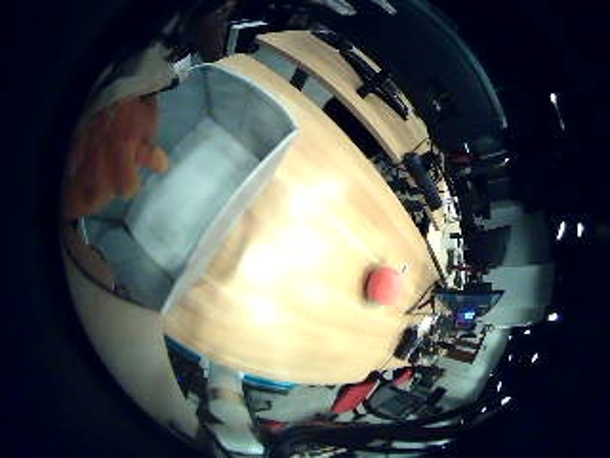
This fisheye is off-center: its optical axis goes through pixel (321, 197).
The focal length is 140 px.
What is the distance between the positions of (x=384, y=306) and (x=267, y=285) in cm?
43.6

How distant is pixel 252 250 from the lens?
0.933 feet

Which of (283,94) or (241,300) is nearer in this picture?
(241,300)

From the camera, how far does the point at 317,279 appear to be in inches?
13.44

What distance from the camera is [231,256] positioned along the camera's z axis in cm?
26.3

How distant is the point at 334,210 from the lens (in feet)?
1.280

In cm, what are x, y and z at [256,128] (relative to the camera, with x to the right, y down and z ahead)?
(-11.4, -14.7, 23.0)

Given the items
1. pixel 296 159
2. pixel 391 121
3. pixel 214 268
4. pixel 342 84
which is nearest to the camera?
pixel 214 268

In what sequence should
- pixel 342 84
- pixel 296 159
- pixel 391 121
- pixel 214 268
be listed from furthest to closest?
1. pixel 391 121
2. pixel 342 84
3. pixel 296 159
4. pixel 214 268

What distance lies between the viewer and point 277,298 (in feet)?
0.953

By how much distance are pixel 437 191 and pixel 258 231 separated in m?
0.674

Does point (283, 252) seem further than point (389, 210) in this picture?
No

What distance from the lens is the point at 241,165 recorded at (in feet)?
0.940

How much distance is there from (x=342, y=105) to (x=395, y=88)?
0.334m

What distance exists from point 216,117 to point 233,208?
0.252 metres

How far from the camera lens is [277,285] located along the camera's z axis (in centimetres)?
29.6

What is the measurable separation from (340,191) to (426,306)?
3.365 ft

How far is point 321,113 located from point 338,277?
1.657 feet

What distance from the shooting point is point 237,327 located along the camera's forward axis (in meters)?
0.235

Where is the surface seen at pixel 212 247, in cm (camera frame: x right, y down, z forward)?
(-16.9, 6.1, 19.3)

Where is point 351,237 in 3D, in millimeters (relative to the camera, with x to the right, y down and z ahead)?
(97, 84, 406)

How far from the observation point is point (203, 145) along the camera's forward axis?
0.247 m

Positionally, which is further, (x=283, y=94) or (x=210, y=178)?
(x=283, y=94)
